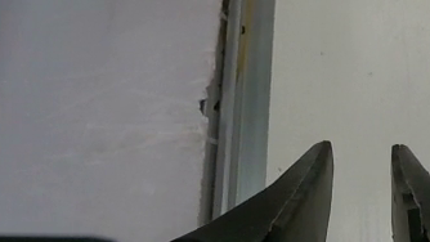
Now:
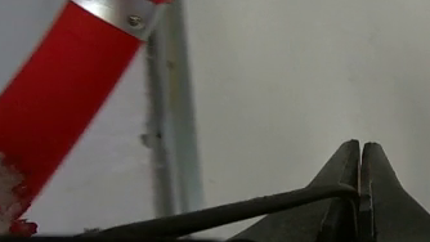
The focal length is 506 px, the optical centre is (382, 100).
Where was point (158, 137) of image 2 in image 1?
[215, 108]
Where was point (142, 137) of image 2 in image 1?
[200, 102]
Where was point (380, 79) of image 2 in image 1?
out of view
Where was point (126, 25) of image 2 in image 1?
moved
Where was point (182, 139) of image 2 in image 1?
[246, 113]
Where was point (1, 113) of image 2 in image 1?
moved
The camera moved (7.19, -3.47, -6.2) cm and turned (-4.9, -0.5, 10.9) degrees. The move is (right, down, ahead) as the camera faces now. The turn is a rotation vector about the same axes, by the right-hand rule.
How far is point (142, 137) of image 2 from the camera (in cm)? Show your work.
Match in image 1: (200, 102)
Lens distortion: small
Without the rotation = (200, 102) rotated by (4.9, 0.5, -10.9) degrees = (204, 93)
Disparity in x = 204 − 142 = 62 px
Pixels from centre = 204 − 382 = -178 px
Depth = (focal length × move right − pixels from centre × move ahead) ÷ disparity = (506 × 7.19 − (-178) × (-6.2)) ÷ 62 = (3638.14 − 1103.6) ÷ 62 = 2534.54 ÷ 62 = 40.9 cm
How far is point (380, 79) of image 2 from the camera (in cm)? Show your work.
Match in image 1: out of view, so can't triangulate
Depth by eye ≈ 35.4 cm
